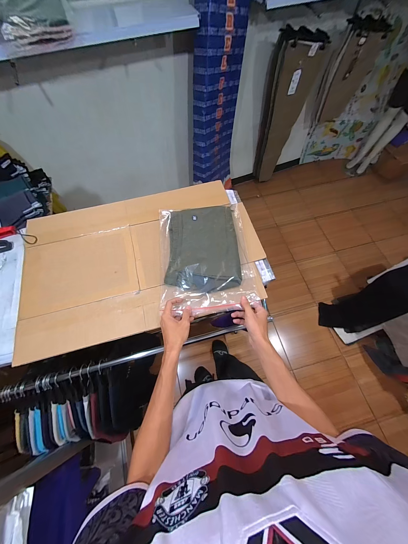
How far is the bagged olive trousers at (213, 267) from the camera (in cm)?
64.5
